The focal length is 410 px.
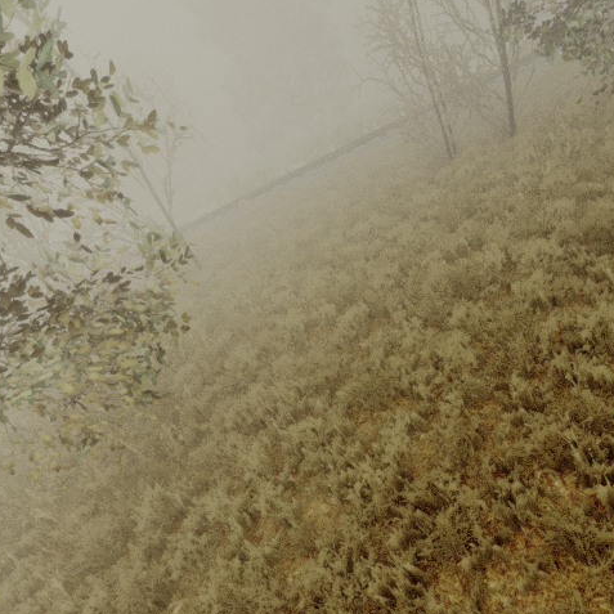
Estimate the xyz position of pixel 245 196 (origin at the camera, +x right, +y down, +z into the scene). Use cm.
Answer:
(-370, -677, 2592)

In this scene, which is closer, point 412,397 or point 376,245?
point 412,397

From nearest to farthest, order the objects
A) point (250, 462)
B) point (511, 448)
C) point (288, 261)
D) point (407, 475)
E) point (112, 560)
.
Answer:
point (511, 448)
point (407, 475)
point (250, 462)
point (112, 560)
point (288, 261)

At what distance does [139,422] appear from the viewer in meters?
8.56

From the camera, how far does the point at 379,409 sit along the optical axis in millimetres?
5463

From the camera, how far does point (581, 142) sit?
8.77 metres

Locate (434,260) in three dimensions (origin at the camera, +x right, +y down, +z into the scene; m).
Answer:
(2.54, -0.91, 8.02)

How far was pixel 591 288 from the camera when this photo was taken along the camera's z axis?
5.36 metres

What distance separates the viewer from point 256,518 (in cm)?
511

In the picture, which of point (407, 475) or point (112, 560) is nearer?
point (407, 475)

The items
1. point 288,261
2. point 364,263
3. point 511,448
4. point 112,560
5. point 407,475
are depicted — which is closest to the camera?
point 511,448

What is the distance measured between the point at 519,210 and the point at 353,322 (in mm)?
3860

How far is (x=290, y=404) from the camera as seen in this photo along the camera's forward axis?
262 inches

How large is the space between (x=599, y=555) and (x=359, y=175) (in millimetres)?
15790

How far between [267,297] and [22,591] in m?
7.04

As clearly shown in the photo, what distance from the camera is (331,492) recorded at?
475 cm

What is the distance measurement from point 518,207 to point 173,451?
763 cm

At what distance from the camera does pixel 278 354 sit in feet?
25.5

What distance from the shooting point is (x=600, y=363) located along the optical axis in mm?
4255

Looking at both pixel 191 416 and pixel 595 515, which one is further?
pixel 191 416

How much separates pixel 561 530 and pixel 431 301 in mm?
4103

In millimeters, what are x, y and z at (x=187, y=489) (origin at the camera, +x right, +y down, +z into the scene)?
(-1665, 2578, 5850)
